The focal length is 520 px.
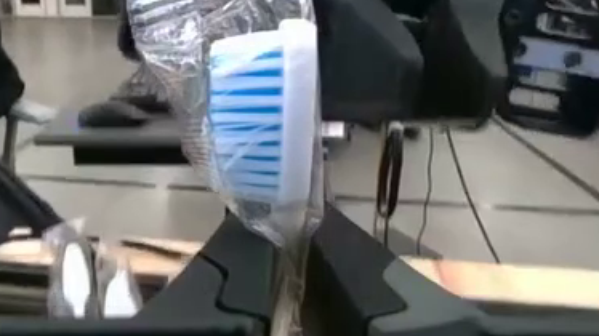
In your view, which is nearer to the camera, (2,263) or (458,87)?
(458,87)

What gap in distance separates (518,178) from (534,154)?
57.6cm

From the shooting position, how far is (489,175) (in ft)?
11.102

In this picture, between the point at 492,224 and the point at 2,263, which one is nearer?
the point at 2,263

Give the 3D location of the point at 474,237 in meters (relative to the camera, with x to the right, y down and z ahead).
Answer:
(0.801, 0.315, 2.564)

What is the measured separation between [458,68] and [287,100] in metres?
0.072

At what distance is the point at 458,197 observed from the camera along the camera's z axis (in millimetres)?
3011

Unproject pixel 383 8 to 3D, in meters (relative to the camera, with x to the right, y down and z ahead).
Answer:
(0.022, -0.042, 0.138)

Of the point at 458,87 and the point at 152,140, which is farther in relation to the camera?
the point at 152,140

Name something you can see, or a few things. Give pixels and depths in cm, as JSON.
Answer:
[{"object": "plastic-wrapped toothbrush", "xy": [257, 130], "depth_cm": 8.5}]

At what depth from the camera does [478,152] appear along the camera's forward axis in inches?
148.61

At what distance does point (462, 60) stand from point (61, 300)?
235mm

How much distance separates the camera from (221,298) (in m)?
0.063

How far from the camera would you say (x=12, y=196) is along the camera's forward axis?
0.450m

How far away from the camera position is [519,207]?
9.695ft

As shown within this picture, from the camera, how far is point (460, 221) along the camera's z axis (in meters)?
2.719

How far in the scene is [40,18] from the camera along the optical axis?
420.1cm

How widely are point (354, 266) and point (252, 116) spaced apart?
0.094ft
